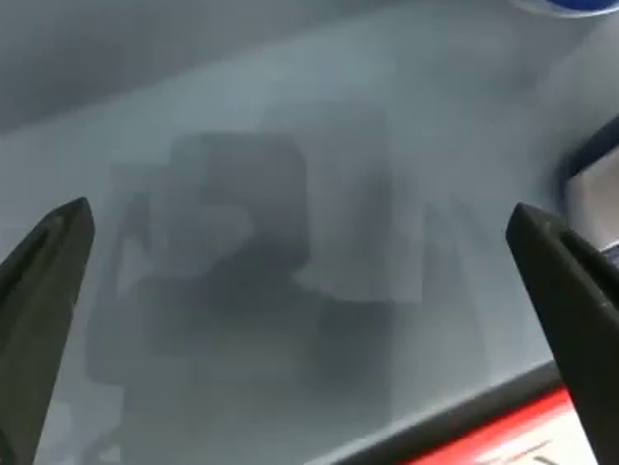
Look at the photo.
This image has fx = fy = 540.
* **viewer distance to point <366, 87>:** 20 centimeters
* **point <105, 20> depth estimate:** 20 centimeters
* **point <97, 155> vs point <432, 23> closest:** Point <97, 155>
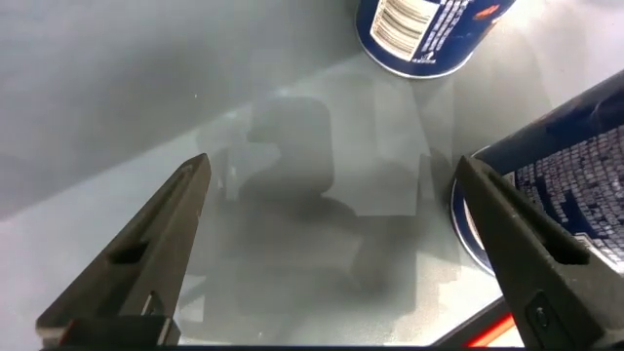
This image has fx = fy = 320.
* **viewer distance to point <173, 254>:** 9 centimeters
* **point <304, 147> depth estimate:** 16 centimeters
